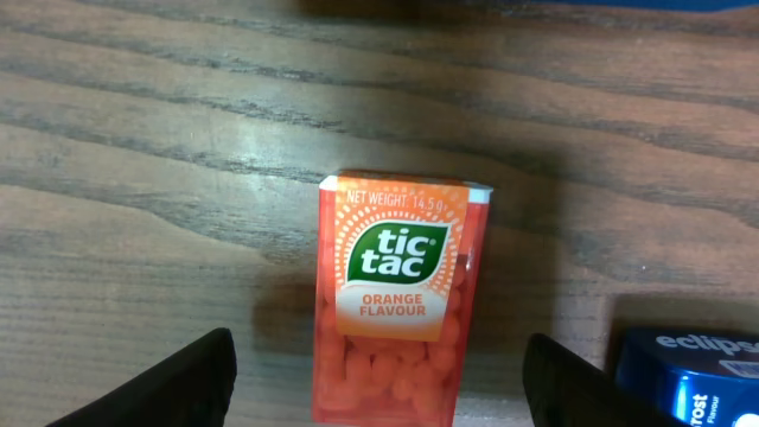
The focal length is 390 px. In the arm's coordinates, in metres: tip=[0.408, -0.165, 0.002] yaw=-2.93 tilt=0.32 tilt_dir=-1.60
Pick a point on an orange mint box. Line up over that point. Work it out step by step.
Orange mint box: pixel (397, 261)
Spot straight below the gripper: (372, 356)
Gap right in the picture ≈ 0.006 m
Gap up in the picture ≈ 0.026 m
Picture right, in the arm's axes = (cos(yaw), sin(yaw)) = (cos(-2.93), sin(-2.93)) = (-0.978, -0.210)
Picture up, in the arm's axes = (-sin(yaw), cos(yaw)) = (0.210, -0.978)
Move = gap right × picture right + gap up × picture up = 0.006 × (-0.978, -0.210) + 0.026 × (0.210, -0.978) = (0.000, -0.027) m
Target = tip + move = (0.408, -0.165) + (0.000, -0.027) = (0.408, -0.192) m
Length of the move = √(0.000² + (-0.027)²) = 0.027 m
Lined up to begin with (within 0.02 m)? 0.027 ≥ 0.02, so no
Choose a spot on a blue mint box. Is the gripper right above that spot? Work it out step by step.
Blue mint box: pixel (695, 368)
Spot straight below the gripper: (372, 356)
Gap right in the picture ≈ 0.073 m
Gap up in the picture ≈ 0.003 m
Picture right, in the arm's axes = (cos(yaw), sin(yaw)) = (cos(-2.93), sin(-2.93)) = (-0.978, -0.210)
Picture up, in the arm's axes = (-sin(yaw), cos(yaw)) = (0.210, -0.978)
Move = gap right × picture right + gap up × picture up = 0.073 × (-0.978, -0.210) + 0.003 × (0.210, -0.978) = (-0.071, -0.018) m
Target = tip + move = (0.408, -0.165) + (-0.071, -0.018) = (0.337, -0.183) m
Length of the move = √((-0.071)² + (-0.018)²) = 0.073 m
Lined up (within 0.02 m)? 0.073 ≥ 0.02, so no
